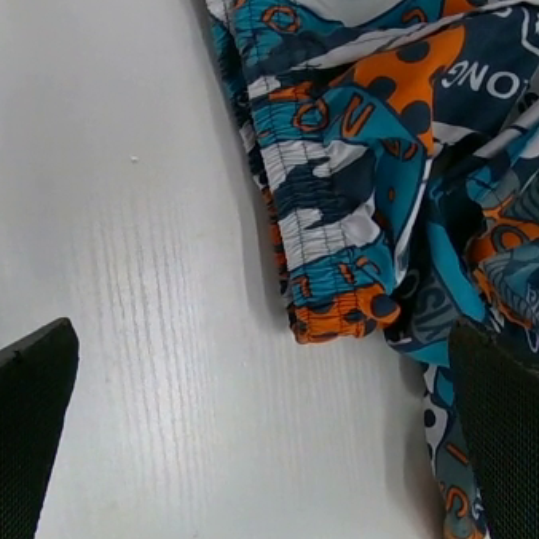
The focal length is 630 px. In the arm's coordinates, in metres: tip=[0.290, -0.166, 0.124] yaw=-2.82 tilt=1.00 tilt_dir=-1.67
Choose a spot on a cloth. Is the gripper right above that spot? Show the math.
Cloth: at (461, 69)
Where the gripper would land: (92, 304)
Error right in the image: about 0.127 m
Error up in the image: about 0.094 m
Image right, in the arm's axes = (cos(yaw), sin(yaw)) = (cos(-2.82), sin(-2.82)) = (-0.949, -0.316)
Image up, in the arm's axes = (-sin(yaw), cos(yaw)) = (0.316, -0.949)
Move = error right * image right + error up * image up = 0.127 * (-0.949, -0.316) + 0.094 * (0.316, -0.949) = (-0.091, -0.129) m
Target = tip + move = (0.290, -0.166) + (-0.091, -0.129) = (0.199, -0.295) m
Length of the move = sqrt((-0.091)^2 + (-0.129)^2) = 0.158 m
Lined up (within 0.02 m)? 0.158 >= 0.02, so no
